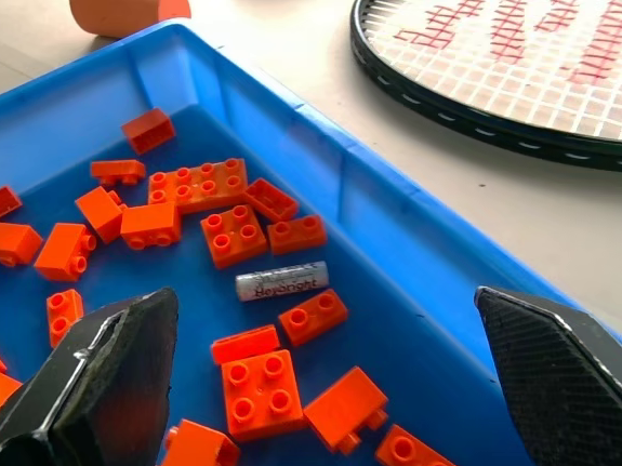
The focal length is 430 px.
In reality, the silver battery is 0.5 in wide.
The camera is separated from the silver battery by 8.1 in.
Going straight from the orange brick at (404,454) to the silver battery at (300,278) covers 3.4 in.
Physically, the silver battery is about 1.7 in in length.
